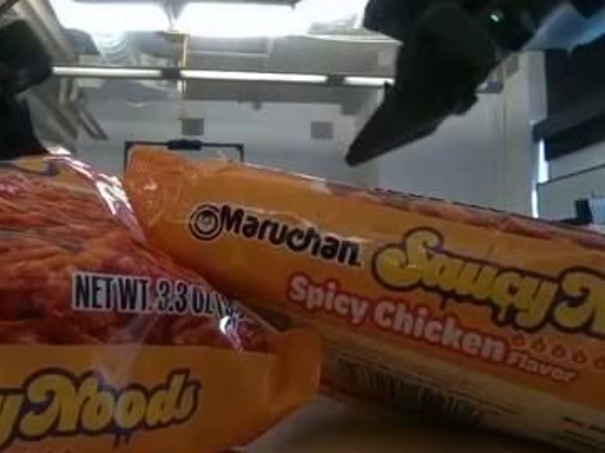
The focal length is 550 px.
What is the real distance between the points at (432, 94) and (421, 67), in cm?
2.3
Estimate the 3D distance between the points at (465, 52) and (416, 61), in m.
0.045
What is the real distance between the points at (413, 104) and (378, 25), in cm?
9.0
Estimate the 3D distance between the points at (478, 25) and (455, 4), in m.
0.019
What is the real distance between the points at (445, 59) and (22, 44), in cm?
28.8
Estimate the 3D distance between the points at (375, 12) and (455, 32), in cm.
10.5
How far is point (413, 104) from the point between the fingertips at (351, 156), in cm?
6.1
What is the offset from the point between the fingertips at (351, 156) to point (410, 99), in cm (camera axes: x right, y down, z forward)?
3.3, -3.6, -3.7
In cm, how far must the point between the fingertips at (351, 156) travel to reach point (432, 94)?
7.5
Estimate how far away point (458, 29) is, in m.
0.326
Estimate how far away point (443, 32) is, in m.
0.328
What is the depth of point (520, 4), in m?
0.383
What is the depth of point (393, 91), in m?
0.386
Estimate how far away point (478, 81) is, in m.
0.329
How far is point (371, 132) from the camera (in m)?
0.396
